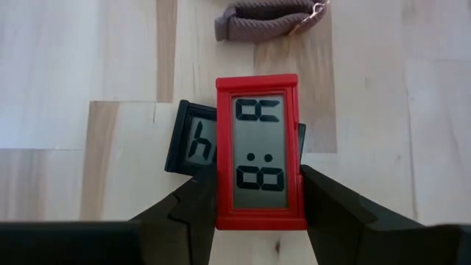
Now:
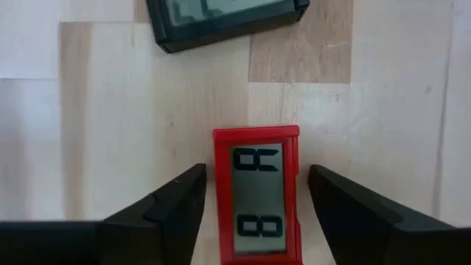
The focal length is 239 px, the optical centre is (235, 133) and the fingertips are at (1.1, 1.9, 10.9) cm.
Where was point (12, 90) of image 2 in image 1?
[43, 158]
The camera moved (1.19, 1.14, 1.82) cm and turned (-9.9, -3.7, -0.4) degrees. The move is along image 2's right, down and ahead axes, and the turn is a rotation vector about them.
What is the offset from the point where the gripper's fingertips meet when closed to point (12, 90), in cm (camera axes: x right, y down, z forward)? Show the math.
Same point in image 1: (43, 158)
Lens distortion: small
With the camera's turn undone = (43, 158) rotated by (9.9, 3.7, 0.4) degrees = (68, 115)
Disparity in x = 68 - 12 = 56 px
Pixels from centre = 68 - 235 = -167 px
Depth = (focal length · move right - pixels from centre · move ahead) / disparity = (239 · 1.19 - (-167) · 1.82) / 56 = (284.41 - (-303.94)) / 56 = 588.35 / 56 = 10.5 cm
Right of the camera = (x - centre x) · depth / focal length = (12 - 235) · 10.5 / 239 = -9.8 cm
Down from the camera = (y - centre y) · depth / focal length = (90 - 133) · 10.5 / 239 = -1.9 cm
From the fingertips = (right, down, depth) - fingertips = (-9.8, -1.9, 10.5) - (1.1, 1.9, 10.9) = (-10.9, -3.8, -0.4) cm
Between the fingers? no
